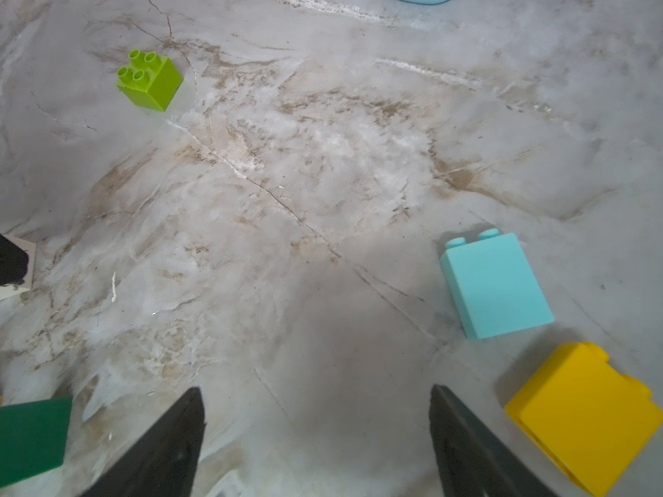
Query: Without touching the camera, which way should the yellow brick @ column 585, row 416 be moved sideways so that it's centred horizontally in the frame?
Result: left
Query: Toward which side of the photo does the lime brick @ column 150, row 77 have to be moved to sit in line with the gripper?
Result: right
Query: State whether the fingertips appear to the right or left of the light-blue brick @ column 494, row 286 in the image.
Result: left
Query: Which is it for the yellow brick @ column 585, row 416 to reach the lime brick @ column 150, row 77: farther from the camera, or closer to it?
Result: farther
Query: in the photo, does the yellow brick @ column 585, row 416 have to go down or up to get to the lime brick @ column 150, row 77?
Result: up
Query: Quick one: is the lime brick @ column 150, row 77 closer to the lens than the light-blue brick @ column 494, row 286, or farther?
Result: farther
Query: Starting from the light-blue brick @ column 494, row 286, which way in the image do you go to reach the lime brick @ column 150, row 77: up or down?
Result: up
